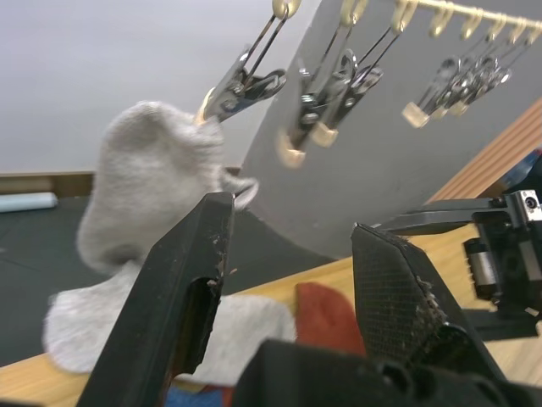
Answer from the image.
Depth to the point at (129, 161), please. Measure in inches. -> Looks like 5.7 in.
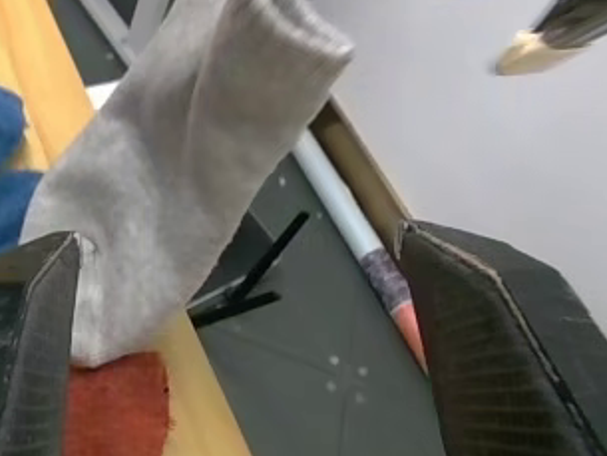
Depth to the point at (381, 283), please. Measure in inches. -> Looks like 48.1 in.
